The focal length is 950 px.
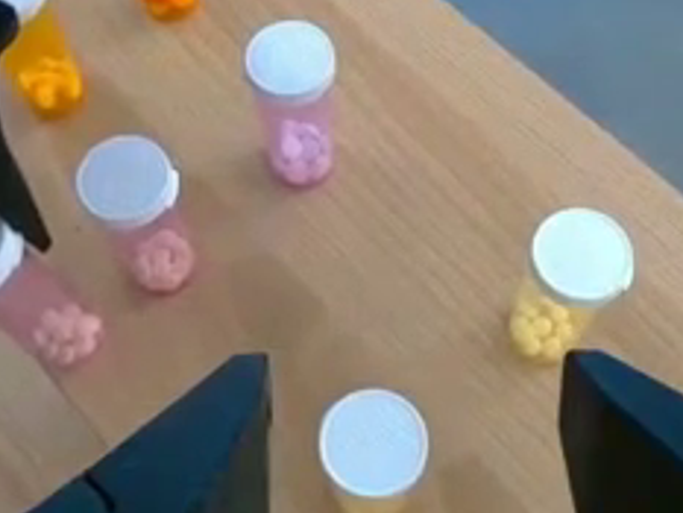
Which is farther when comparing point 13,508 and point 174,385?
point 13,508

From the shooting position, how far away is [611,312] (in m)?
0.308

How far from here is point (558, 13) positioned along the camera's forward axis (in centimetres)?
159.4

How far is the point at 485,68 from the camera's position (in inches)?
13.71

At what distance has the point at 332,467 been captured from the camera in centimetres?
22.9

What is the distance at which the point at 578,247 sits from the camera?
0.249m

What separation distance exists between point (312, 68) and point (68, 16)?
13.4 centimetres

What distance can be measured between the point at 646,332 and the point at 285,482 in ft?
0.404

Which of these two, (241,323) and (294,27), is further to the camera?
(241,323)

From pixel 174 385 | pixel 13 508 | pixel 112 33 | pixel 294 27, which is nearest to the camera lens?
pixel 294 27

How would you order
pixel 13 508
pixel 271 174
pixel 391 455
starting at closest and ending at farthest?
pixel 391 455 < pixel 271 174 < pixel 13 508

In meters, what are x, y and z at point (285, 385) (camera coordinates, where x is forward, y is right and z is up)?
(0.300, -0.018, -0.040)

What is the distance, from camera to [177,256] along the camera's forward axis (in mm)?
308

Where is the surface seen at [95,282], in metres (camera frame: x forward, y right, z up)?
(0.316, -0.082, -0.009)

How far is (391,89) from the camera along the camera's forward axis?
34.5 centimetres

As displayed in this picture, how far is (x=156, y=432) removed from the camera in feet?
0.277

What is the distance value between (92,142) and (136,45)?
44 millimetres

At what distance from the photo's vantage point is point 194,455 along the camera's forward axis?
0.079m

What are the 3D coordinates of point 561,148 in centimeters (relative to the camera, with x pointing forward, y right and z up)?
(33.4, 7.7, 3.8)

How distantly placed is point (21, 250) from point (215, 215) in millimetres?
82

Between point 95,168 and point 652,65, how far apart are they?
56.72 inches

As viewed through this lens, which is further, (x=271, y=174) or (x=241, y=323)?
(x=271, y=174)

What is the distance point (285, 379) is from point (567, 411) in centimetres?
20.2
